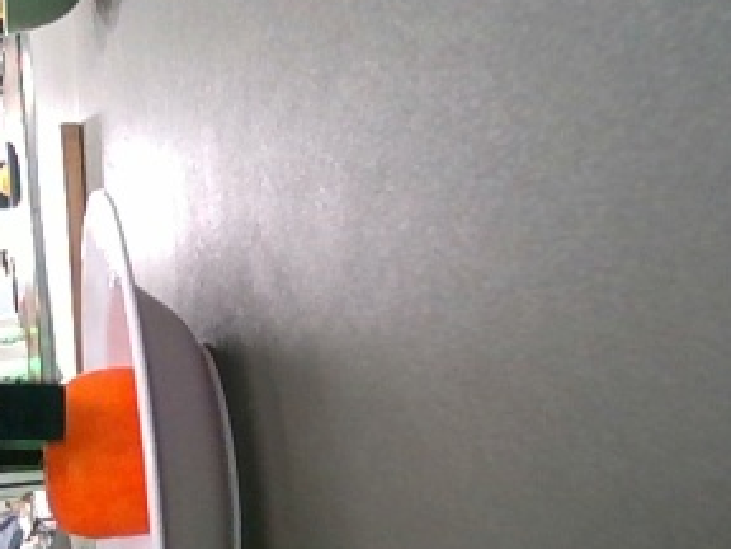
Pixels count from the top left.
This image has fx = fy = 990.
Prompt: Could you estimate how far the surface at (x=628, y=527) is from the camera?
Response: 0.119 m.

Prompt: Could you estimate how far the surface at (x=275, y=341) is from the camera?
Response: 0.264 m.

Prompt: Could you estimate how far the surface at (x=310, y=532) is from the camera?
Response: 0.240 m.

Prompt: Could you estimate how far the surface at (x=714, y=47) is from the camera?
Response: 0.106 m.

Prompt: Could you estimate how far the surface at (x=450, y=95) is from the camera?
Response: 0.162 m.

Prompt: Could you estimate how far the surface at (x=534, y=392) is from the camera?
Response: 0.139 m.

